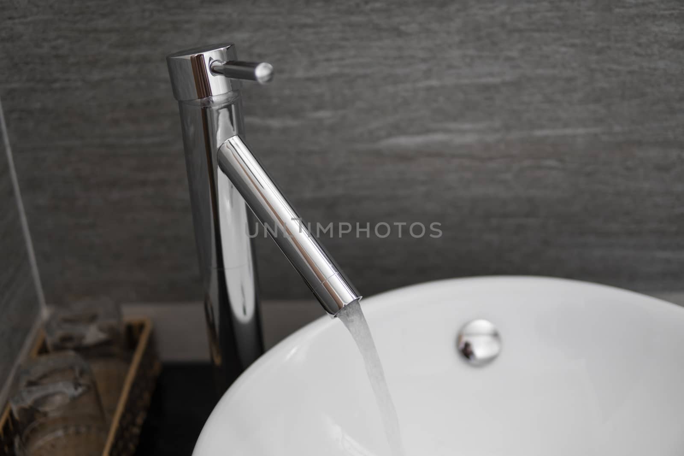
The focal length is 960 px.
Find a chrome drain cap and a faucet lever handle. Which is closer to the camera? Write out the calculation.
Chrome drain cap: at (479, 342), depth ≈ 76.9 cm
Faucet lever handle: at (243, 70), depth ≈ 60.9 cm
Depths: 60.9 < 76.9
Answer: faucet lever handle
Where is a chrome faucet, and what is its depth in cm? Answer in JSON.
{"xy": [229, 210], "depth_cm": 69.5}
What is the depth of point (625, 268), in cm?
87.6
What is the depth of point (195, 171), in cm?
68.5
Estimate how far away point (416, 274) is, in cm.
89.5
